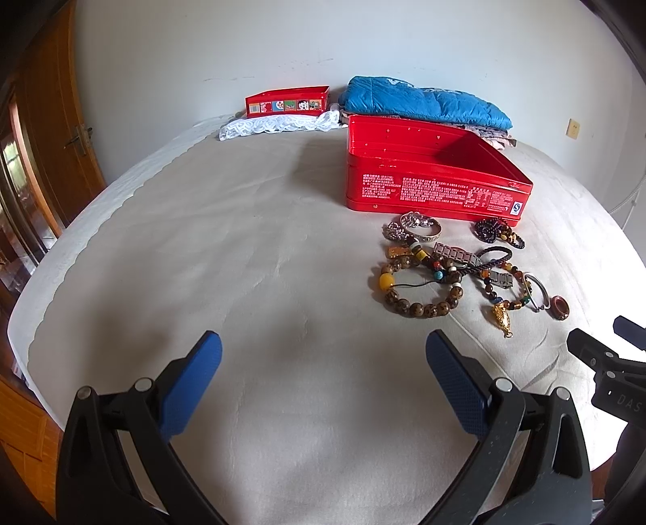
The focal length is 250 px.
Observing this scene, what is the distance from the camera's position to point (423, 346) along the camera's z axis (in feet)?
0.541

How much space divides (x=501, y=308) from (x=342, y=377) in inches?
5.83

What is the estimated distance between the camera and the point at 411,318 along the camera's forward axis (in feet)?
0.600

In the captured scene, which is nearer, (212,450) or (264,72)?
(212,450)

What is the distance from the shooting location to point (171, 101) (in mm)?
735

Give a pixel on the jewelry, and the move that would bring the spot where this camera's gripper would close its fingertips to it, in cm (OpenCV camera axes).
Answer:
(451, 271), offset (11.4, -3.0, 7.1)

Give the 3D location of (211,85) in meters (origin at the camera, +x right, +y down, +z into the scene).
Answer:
(-0.442, -0.706, 0.702)

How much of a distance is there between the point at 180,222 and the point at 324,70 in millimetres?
755

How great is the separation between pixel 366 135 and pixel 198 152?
0.383m

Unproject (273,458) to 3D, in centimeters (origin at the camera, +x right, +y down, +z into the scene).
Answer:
(-3.1, 11.7, 11.5)

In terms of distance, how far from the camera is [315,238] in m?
0.250

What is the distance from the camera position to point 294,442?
0.122 metres

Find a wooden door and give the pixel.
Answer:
[53,133]

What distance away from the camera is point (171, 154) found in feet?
1.696

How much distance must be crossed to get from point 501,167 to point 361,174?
0.824 feet

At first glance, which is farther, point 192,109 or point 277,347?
point 192,109

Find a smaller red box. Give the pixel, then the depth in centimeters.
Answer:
[287, 101], 55.9 centimeters

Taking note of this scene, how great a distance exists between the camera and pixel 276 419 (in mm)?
133

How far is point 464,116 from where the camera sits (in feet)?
1.553

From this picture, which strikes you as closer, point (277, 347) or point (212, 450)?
point (212, 450)
